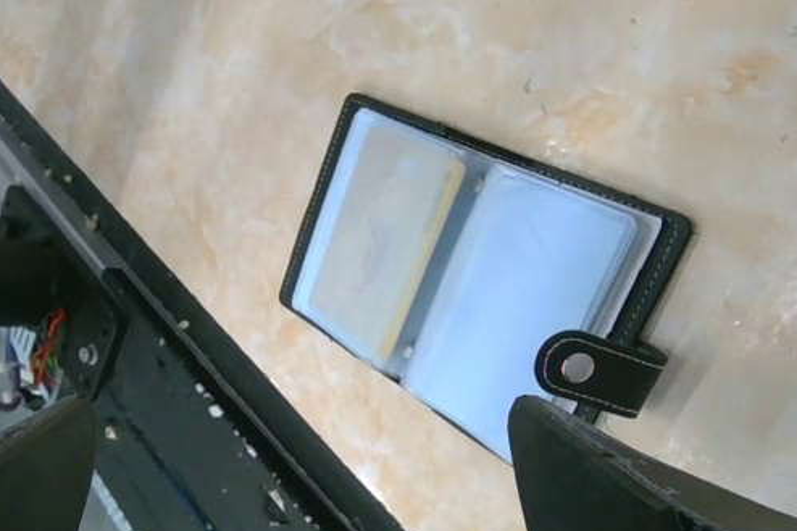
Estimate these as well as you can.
Looking at the picture, what's the actual width of the card holder seen at (473,255) (mm)? Return JSON. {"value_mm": 100}
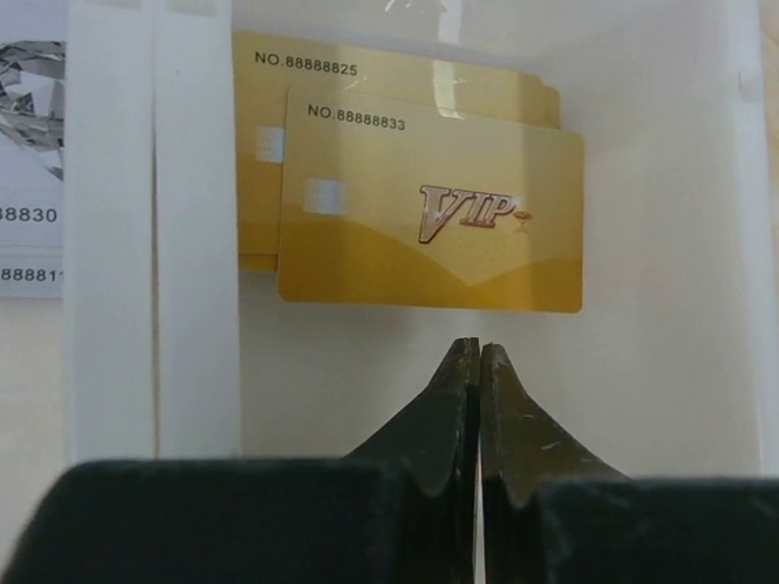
Looking at the picture, what's the actual width of the card seen at (432,199) (mm)? Return JSON. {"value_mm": 49}
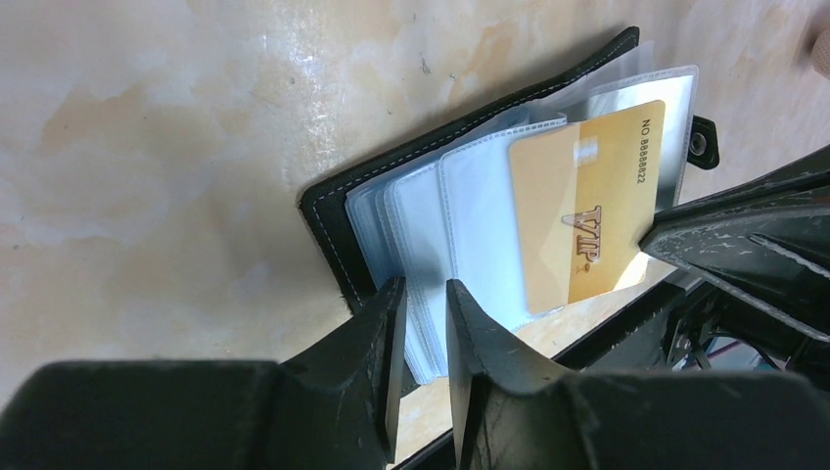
Looking at the picture, what's the actual width of the gold VIP card (mm)? Return JSON. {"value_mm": 54}
